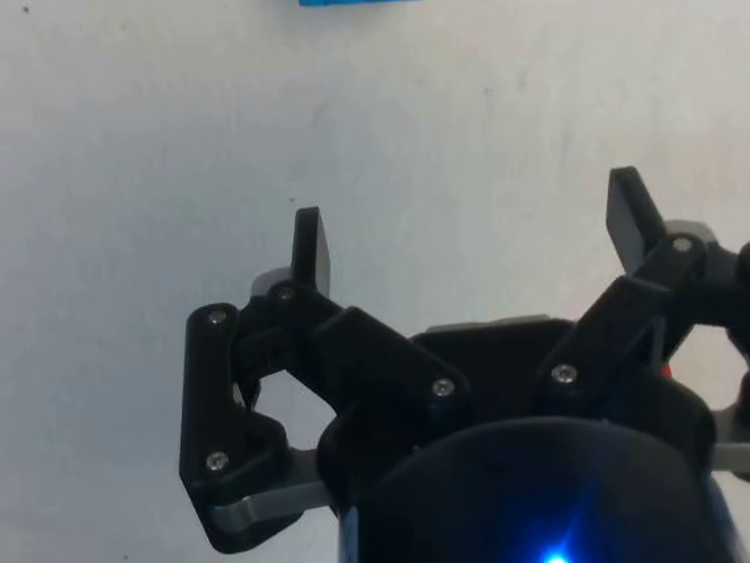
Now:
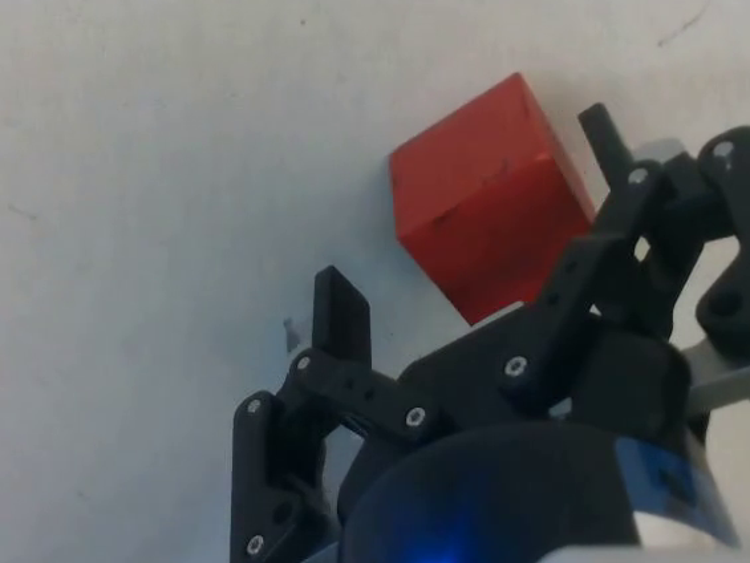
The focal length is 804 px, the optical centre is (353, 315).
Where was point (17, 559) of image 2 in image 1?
[194, 536]
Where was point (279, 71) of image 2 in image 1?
[517, 276]
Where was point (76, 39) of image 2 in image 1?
[419, 242]
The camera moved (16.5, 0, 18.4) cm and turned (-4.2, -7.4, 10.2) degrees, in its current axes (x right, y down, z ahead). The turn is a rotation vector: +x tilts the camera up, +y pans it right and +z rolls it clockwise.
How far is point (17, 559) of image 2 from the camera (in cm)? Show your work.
Same point in image 1: (194, 536)
Lens distortion: small
Without the rotation = (194, 536) rotated by (4.2, 7.4, -10.2) degrees = (336, 486)
Shift in x = 336 - 17 = 319 px
Pixels from centre = 336 - 353 = -17 px
Depth = (focal length · move right - pixels from centre · move ahead) / shift = (804 · 16.5 - (-17) · 18.4) / 319 = (13266 - (-312.8)) / 319 = 13578.8 / 319 = 42.6 cm
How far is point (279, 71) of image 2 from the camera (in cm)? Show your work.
Same point in image 1: (517, 276)
Lens distortion: small
Without the rotation = (517, 276) rotated by (4.2, 7.4, -10.2) degrees = (614, 175)
Shift in x = 614 - 279 = 335 px
Pixels from centre = 614 - 353 = 261 px
Depth = (focal length · move right - pixels from centre · move ahead) / shift = (804 · 16.5 - 261 · 18.4) / 335 = (13266 - 4802.4) / 335 = 8463.6 / 335 = 25.3 cm
